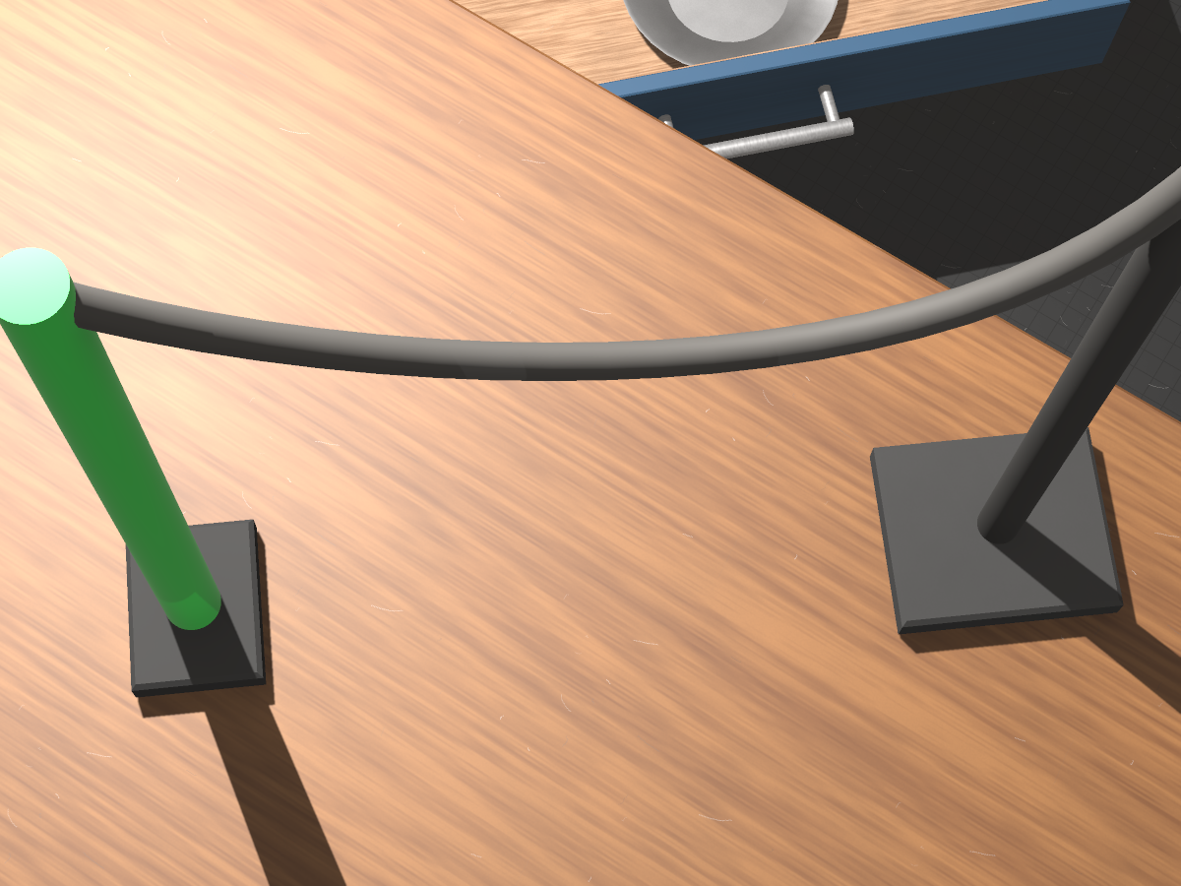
| pixel [571, 396] depth | 0.951 meters |
| pixel [1087, 584] depth | 0.912 meters |
| pixel [1033, 670] depth | 0.915 meters |
| pixel [186, 649] depth | 0.894 meters |
| pixel [585, 171] depth | 0.988 meters |
| pixel [180, 780] depth | 0.891 meters |
| estimated depth of pixel [1074, 558] | 0.916 meters |
| dist pixel [585, 171] to pixel [180, 780] | 0.314 meters |
